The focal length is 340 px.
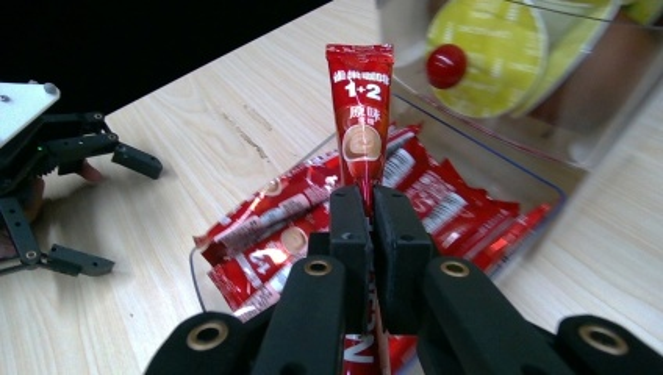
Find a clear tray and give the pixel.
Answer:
(479, 164)

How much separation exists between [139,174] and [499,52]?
1.052 feet

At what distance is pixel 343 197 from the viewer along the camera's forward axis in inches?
3.76

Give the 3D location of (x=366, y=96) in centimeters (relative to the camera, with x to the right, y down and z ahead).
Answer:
(1.2, -3.0, 11.2)

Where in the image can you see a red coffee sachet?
[360,117]

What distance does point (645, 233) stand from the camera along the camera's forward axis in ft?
0.74

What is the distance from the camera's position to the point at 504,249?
0.501ft

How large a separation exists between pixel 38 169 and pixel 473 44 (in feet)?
1.01

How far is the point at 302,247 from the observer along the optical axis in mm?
188

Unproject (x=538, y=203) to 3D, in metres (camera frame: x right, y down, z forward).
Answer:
(0.105, 0.008, 0.171)

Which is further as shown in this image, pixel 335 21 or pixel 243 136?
pixel 335 21

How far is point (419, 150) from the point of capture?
0.679ft

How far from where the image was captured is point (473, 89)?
15.6 centimetres

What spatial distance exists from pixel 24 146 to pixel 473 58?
29.9 centimetres

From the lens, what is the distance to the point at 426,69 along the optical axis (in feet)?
0.46

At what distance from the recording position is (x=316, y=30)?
0.45m

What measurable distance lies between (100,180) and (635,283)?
43.6cm

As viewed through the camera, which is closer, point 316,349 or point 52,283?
point 316,349

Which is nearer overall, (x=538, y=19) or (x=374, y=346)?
(x=374, y=346)
